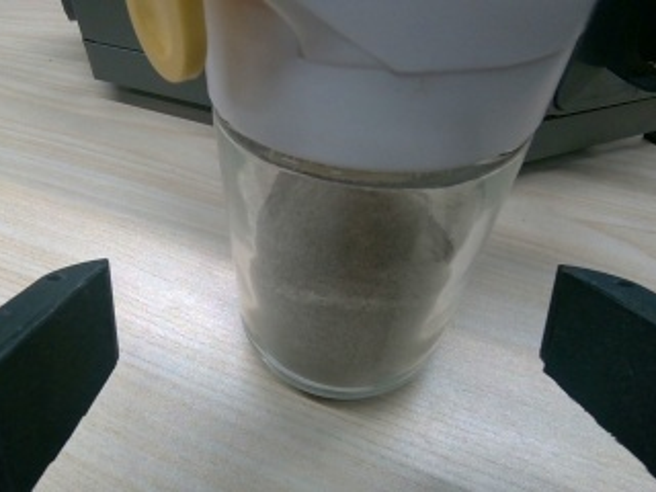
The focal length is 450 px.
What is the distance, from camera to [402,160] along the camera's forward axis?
73 millimetres

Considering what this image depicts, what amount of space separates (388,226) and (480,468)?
0.266 ft

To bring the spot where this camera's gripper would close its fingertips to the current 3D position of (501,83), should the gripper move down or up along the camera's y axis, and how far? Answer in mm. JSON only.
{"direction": "up", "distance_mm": 30}

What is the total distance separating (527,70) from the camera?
0.219 feet

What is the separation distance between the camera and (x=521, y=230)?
0.197 meters

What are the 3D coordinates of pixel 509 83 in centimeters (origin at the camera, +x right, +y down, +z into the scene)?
(2.6, -2.3, 6.7)

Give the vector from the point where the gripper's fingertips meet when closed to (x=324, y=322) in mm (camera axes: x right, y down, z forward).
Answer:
(1, 12, -6)

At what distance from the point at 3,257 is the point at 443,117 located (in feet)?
0.598

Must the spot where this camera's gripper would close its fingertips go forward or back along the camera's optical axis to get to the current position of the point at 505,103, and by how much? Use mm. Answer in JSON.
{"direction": "back", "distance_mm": 43}

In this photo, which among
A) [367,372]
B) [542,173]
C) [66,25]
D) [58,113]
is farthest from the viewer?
[66,25]

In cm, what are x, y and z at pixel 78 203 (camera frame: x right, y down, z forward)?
(-11.5, -1.9, 19.6)

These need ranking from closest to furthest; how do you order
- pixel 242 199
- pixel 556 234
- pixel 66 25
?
pixel 242 199 → pixel 556 234 → pixel 66 25

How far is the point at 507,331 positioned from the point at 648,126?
0.146m

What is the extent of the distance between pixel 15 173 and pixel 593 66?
25.8 cm

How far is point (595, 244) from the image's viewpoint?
192 millimetres

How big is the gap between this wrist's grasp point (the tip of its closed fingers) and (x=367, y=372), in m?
0.031

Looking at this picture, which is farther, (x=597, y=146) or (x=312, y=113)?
(x=597, y=146)

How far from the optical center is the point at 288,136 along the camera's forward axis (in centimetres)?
7.3

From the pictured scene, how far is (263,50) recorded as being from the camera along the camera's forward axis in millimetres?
65

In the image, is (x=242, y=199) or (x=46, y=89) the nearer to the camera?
(x=242, y=199)

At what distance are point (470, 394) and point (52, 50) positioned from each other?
0.378 m

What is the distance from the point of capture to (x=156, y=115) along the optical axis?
0.260 meters

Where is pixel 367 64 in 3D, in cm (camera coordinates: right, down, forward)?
(0.5, -2.5, 6.1)

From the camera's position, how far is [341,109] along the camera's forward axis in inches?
2.63

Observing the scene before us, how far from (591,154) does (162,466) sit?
24.4cm

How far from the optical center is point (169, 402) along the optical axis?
13.1cm
